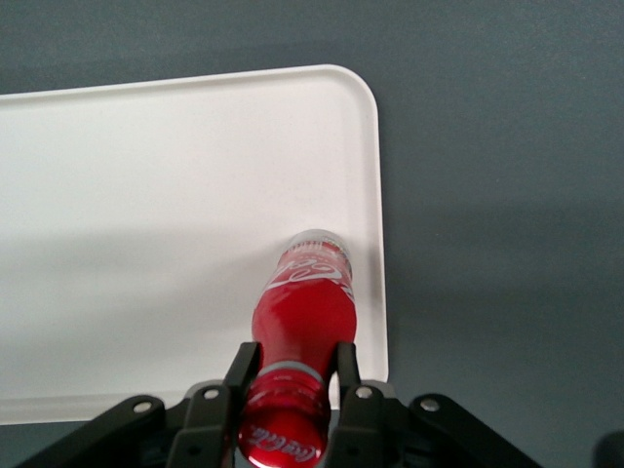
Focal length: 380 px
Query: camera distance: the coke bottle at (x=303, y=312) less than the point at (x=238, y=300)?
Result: Yes.
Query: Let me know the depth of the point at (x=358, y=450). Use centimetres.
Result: 7.6
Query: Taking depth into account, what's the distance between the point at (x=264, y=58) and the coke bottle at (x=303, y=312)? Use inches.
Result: 7.1
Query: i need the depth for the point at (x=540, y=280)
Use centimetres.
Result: 29.0
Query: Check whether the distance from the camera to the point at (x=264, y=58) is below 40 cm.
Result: Yes.
